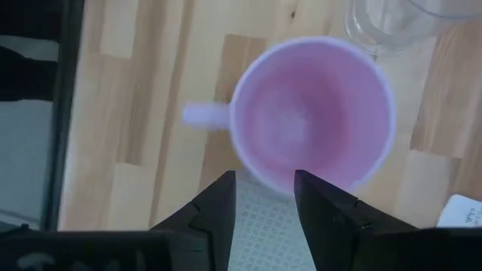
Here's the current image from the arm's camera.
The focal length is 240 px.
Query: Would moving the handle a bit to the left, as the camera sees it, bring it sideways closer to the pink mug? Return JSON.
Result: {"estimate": "no"}
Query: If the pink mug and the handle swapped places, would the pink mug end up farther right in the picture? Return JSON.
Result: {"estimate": "no"}
